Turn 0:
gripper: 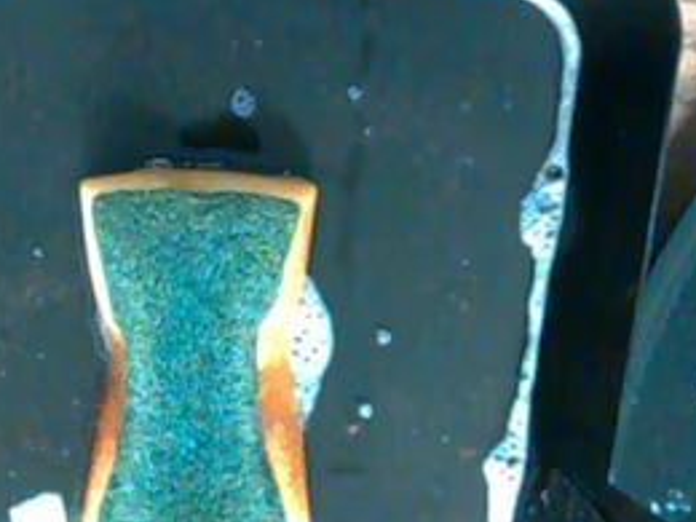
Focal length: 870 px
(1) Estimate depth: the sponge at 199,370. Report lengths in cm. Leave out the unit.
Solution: 19.2
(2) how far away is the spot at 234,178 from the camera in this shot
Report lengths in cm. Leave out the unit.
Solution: 19.7
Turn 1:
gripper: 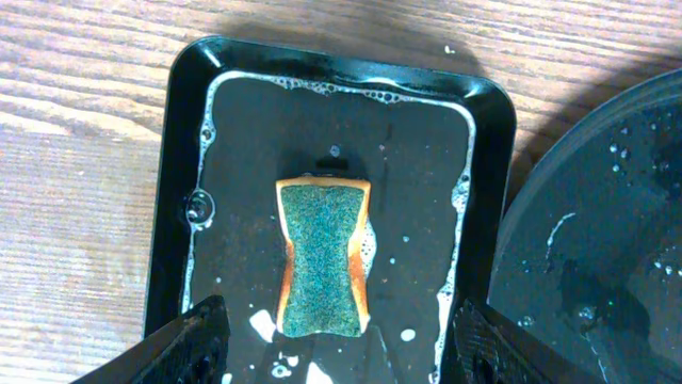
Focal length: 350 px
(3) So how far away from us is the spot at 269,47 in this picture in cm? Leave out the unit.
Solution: 17.8
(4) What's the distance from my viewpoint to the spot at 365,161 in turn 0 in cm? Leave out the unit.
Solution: 22.3
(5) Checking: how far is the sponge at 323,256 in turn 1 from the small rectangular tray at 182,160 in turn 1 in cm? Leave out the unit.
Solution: 9.7
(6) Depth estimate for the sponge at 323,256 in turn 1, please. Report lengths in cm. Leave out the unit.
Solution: 19.2
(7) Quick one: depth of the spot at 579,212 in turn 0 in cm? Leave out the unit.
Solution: 22.6
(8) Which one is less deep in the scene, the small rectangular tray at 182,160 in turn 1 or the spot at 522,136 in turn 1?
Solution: small rectangular tray at 182,160 in turn 1
